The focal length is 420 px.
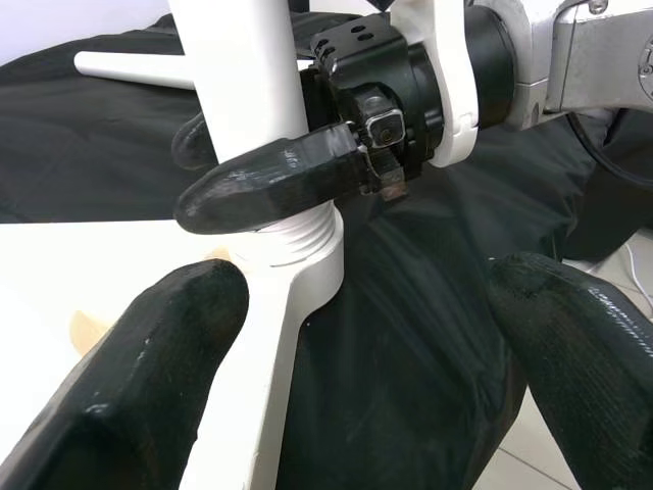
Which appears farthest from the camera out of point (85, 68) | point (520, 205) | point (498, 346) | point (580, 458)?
point (85, 68)

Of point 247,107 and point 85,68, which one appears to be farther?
point 85,68

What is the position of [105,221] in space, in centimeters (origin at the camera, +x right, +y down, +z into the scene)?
(-13.8, -1.4, 25.7)

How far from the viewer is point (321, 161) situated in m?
0.133

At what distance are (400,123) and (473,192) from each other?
15.8cm

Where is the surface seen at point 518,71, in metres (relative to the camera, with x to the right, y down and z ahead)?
(0.066, -0.060, 0.145)

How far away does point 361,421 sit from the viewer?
0.170 m

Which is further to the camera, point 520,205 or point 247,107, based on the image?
point 520,205

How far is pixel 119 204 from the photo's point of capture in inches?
10.54

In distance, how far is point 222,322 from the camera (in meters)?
0.086

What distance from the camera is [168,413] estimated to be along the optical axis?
6.3cm

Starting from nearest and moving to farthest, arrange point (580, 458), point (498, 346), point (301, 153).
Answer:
point (580, 458) → point (301, 153) → point (498, 346)

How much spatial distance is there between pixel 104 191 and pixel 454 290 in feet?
0.760

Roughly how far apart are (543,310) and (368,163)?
0.075m

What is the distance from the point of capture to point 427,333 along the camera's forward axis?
19.8 cm

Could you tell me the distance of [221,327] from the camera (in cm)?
8.5

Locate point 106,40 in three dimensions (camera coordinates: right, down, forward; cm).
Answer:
(-27.6, -25.2, 51.5)

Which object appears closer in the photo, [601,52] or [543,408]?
[543,408]

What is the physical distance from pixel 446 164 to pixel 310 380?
107mm

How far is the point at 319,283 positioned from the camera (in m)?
0.201

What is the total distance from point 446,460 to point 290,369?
7.1 centimetres

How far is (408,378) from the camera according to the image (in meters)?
0.183

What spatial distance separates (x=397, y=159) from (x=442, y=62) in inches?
1.32
